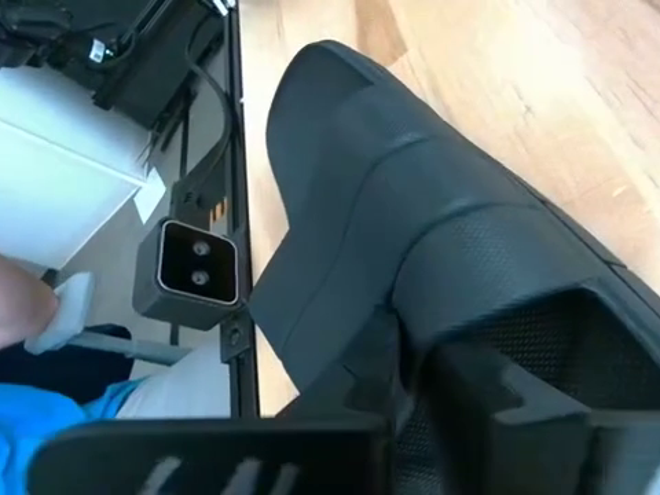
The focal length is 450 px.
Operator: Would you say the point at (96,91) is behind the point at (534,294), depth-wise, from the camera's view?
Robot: Yes.
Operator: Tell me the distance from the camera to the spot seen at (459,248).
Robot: 0.095 meters.
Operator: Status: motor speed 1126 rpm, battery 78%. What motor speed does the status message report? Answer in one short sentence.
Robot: The reported motor speed is 1126 rpm.
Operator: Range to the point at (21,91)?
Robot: 2.547 meters.
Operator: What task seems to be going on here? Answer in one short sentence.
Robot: A gripper seems to be handling a black fabric item on a wooden table.
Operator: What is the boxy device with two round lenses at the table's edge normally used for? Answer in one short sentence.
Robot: It looks like a camera, which is normally used to capture images.
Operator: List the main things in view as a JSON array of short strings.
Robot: ["black fabric item", "wooden tabletop", "boxy device with two lenses", "black cable", "person in bright blue clothing", "dark gripper parts"]
